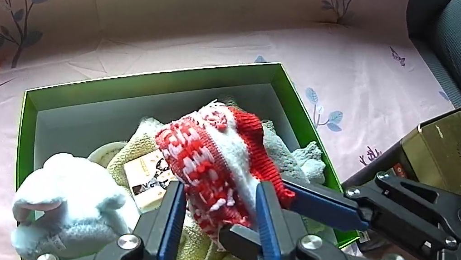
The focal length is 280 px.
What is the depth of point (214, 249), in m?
0.187
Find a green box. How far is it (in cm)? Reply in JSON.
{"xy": [26, 113], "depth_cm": 20.9}
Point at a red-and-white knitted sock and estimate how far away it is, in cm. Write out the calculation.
Pixel: (220, 163)
Opposite edges: (197, 110), (253, 224)
Size in the image = √((253 − 197)² + (224 − 110)²) = 127 px
True size ≈ 6.0 cm
Distance from the camera = focal length × true size ÷ size in the image = 280 × 6.0 ÷ 127 = 13.2 cm
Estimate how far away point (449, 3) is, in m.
0.632
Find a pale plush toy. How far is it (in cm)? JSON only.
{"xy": [69, 208], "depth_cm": 14.5}
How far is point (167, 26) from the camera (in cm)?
41.3
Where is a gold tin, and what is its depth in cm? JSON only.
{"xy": [451, 154], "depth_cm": 19.0}
